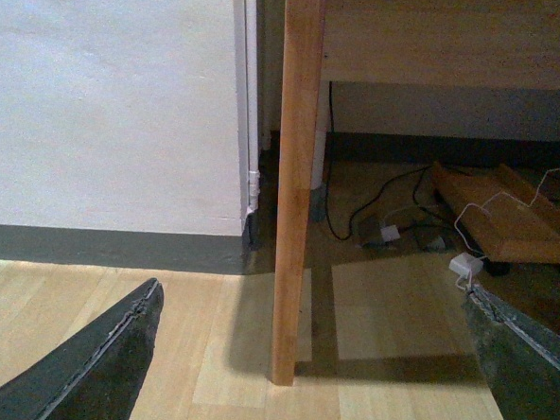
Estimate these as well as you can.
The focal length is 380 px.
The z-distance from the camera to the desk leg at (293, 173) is 16.7 in.
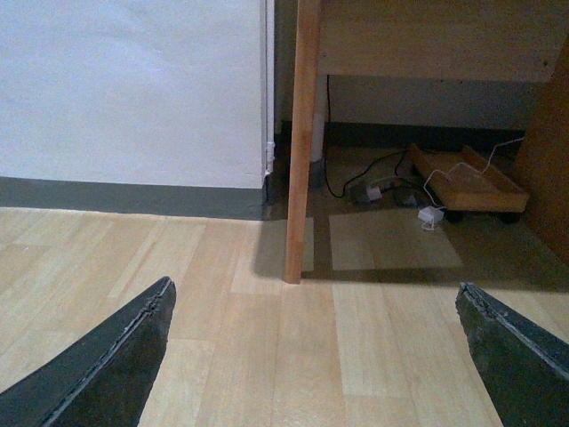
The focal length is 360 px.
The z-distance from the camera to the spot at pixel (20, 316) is 30.0 in.
